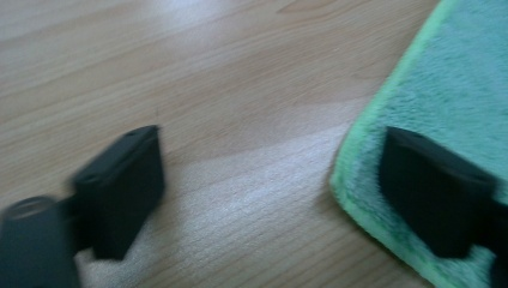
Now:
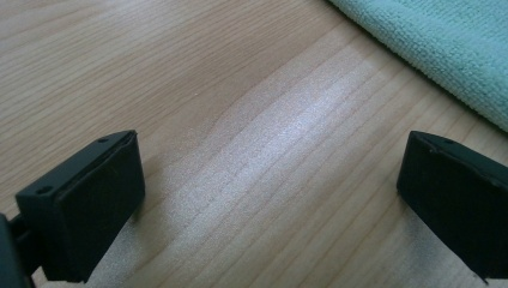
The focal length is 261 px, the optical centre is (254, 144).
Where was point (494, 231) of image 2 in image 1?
on the gripper
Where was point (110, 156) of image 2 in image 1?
on the gripper
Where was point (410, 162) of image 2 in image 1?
on the gripper
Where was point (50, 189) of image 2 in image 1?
on the gripper
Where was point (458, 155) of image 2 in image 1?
on the gripper
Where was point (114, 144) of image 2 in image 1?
on the gripper
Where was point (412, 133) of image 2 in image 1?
on the gripper
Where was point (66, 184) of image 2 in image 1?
on the gripper
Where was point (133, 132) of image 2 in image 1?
on the gripper
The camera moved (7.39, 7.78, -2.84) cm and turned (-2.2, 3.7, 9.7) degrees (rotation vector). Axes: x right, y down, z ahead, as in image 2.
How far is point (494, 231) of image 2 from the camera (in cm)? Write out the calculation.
In image 1: it moves with the camera, so can't triangulate
Depth by eye ≈ 5.8 cm
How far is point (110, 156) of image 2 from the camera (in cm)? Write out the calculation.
In image 1: it moves with the camera, so can't triangulate
Depth by eye ≈ 6.8 cm
